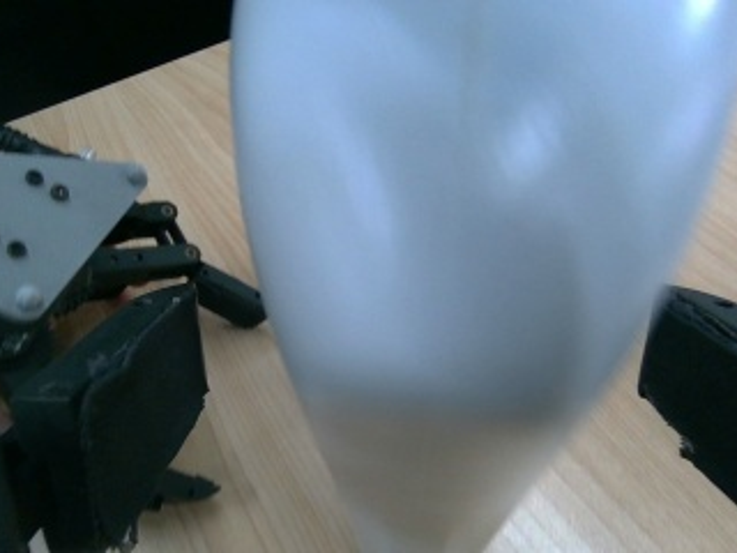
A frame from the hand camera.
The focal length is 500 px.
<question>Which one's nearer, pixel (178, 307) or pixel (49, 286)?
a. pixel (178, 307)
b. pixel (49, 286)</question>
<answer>a</answer>
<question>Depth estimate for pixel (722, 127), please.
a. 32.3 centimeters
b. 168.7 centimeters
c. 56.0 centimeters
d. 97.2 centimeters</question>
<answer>a</answer>
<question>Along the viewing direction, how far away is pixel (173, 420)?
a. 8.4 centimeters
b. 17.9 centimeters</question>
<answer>a</answer>
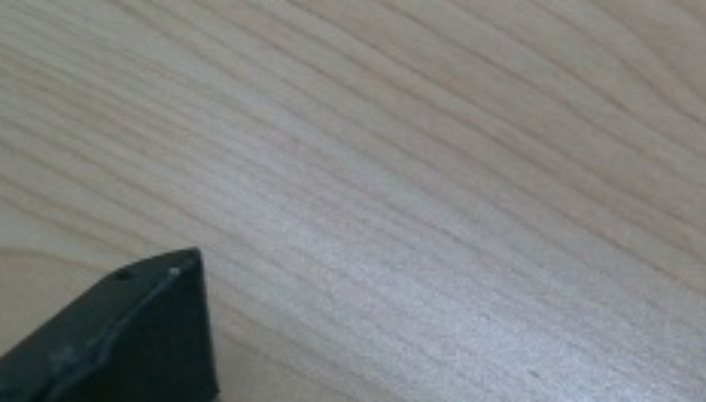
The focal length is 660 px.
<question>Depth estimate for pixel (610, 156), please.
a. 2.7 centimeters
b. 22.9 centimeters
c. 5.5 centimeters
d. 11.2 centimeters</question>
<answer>d</answer>
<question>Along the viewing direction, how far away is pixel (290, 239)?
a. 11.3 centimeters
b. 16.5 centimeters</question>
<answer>a</answer>
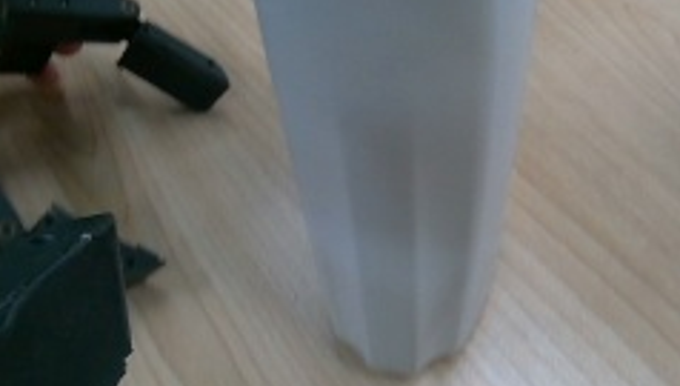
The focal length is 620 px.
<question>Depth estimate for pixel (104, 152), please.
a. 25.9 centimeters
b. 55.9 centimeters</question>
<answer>a</answer>
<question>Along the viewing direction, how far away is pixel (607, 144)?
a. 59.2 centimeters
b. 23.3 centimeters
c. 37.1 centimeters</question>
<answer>b</answer>
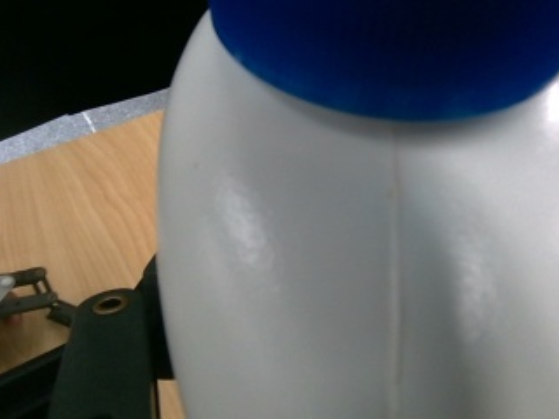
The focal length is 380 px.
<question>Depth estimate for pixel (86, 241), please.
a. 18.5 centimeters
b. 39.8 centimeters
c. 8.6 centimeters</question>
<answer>b</answer>
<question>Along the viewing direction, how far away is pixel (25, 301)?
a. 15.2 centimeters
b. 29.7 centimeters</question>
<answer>b</answer>
